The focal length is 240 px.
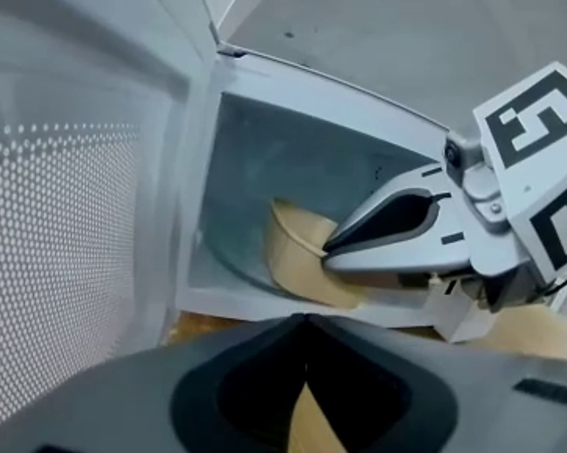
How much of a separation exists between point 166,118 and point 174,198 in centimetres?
5.9

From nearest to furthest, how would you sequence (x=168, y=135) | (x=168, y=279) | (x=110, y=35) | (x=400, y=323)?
1. (x=110, y=35)
2. (x=168, y=135)
3. (x=168, y=279)
4. (x=400, y=323)

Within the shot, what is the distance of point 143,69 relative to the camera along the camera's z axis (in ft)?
0.211

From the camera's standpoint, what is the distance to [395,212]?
16.3 cm

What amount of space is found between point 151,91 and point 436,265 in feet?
0.530

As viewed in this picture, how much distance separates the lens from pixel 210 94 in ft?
0.484

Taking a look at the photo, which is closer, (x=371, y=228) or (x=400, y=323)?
(x=371, y=228)

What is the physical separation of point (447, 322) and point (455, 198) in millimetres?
240

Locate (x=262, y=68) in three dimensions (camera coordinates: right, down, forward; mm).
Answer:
(-16, -112, 145)

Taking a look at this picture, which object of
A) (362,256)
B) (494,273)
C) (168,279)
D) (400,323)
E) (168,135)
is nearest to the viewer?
(494,273)

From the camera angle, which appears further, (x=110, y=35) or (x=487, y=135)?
(x=487, y=135)

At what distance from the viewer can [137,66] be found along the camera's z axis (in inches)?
2.36

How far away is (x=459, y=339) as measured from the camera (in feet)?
0.888

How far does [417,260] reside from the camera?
0.123m

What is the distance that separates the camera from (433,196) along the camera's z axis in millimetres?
139

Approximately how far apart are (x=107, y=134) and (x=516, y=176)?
156 mm

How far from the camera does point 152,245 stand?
0.137 m

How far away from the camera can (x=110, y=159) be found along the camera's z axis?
7.3 centimetres

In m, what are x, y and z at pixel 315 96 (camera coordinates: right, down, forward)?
(0.023, -0.097, 0.158)

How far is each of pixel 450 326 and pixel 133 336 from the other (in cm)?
34.8

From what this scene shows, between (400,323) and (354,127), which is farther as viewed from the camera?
(400,323)

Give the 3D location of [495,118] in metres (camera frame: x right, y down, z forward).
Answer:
(0.117, -0.056, 0.092)

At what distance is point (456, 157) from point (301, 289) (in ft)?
0.489
